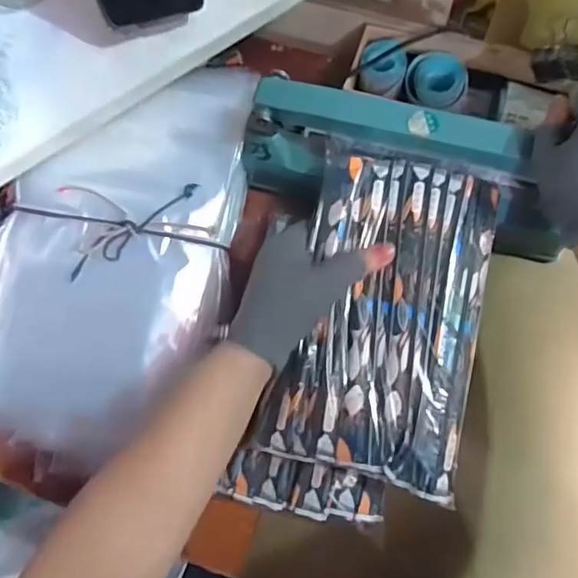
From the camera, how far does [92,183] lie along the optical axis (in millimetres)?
454

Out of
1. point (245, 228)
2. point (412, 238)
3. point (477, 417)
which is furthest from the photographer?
point (245, 228)

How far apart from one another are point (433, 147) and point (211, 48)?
20.5 cm

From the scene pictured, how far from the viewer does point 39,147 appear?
417 mm

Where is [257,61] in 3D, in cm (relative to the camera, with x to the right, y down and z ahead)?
(-3.3, -25.2, 54.6)

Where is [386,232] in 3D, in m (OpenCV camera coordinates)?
(0.078, -0.045, 0.390)

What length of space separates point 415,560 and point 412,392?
17.1 centimetres

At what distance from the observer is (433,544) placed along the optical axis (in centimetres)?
43.9

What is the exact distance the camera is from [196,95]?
462 millimetres

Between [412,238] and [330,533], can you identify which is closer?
[412,238]

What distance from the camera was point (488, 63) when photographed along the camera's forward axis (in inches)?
17.68

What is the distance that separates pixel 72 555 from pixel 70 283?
0.209 m

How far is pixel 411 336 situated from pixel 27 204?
0.352 metres

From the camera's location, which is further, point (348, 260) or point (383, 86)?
point (383, 86)

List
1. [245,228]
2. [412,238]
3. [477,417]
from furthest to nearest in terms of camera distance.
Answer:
[245,228]
[477,417]
[412,238]

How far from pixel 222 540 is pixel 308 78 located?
1.509 feet

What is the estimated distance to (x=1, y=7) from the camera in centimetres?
43.5

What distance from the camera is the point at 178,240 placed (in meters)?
0.447

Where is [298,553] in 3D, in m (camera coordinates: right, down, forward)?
(0.011, 0.227, 0.463)

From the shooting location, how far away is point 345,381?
379mm

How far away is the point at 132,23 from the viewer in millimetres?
401

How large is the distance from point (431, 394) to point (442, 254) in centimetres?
10.4
